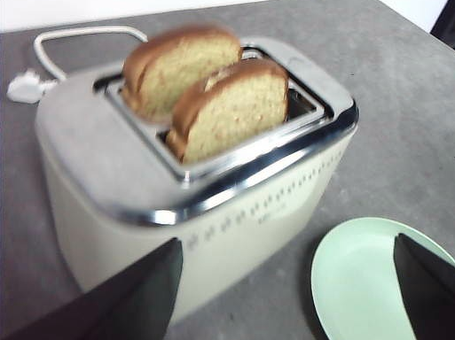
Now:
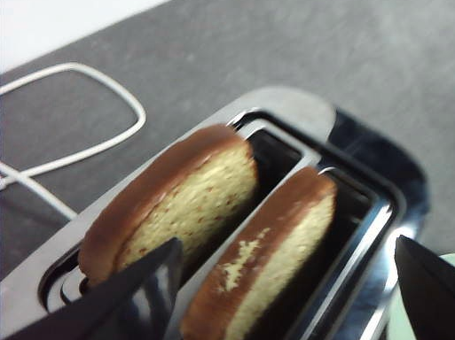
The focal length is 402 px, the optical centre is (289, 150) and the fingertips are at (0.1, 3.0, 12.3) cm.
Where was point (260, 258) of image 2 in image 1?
[228, 80]
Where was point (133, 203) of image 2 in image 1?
[162, 39]
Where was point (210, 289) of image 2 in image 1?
[195, 89]
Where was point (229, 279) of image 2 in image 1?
[207, 86]
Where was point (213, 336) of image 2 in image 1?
[189, 114]
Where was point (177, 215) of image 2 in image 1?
[187, 65]
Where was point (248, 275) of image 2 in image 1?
[218, 86]
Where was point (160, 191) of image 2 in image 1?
[180, 37]
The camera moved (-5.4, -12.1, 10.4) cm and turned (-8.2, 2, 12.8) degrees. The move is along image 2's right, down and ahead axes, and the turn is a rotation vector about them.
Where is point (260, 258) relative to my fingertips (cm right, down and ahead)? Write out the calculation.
In image 1: (228, 80)
Lens distortion: small
Without the rotation = (228, 80) rotated by (8.2, -2, -12.8) degrees = (190, 36)
Parallax in y = 36 - 258 = -222 px
Pixels from centre = 36 - 150 = -114 px
Depth = (focal length · move down - pixels from centre · move ahead) / parallax = (402 · (-12.1) - (-114) · 10.4) / (-222) = (-4864.2 - (-1185.6)) / (-222) = -3678.6 / (-222) = 16.6 cm
Right of the camera = (x - centre x) · depth / focal length = (260 - 289) · 16.6 / 402 = -1.2 cm
Down from the camera = (y - centre y) · depth / focal length = (258 - 150) · 16.6 / 402 = 4.5 cm
From the fingertips = (right, down, depth) - fingertips = (-1.2, 4.5, 16.6) - (0.1, 3.0, 12.3) = (-1.3, 1.5, 4.3) cm
Between the fingers? no
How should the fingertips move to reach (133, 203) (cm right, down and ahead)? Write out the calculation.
In image 1: (162, 39)
Lens distortion: small
Without the rotation = (162, 39) rotated by (8.2, -2, -12.8) degrees = (111, 8)
Parallax in y = 8 - 203 = -195 px
Pixels from centre = 8 - 150 = -142 px
Depth = (focal length · move down - pixels from centre · move ahead) / parallax = (402 · (-12.1) - (-142) · 10.4) / (-195) = (-4864.2 - (-1476.8)) / (-195) = -3387.4 / (-195) = 17.4 cm
Right of the camera = (x - centre x) · depth / focal length = (133 - 289) · 17.4 / 402 = -6.8 cm
Down from the camera = (y - centre y) · depth / focal length = (203 - 150) · 17.4 / 402 = 2.3 cm
From the fingertips = (right, down, depth) - fingertips = (-6.8, 2.3, 17.4) - (0.1, 3.0, 12.3) = (-6.9, -0.7, 5.1) cm
Between the fingers? no
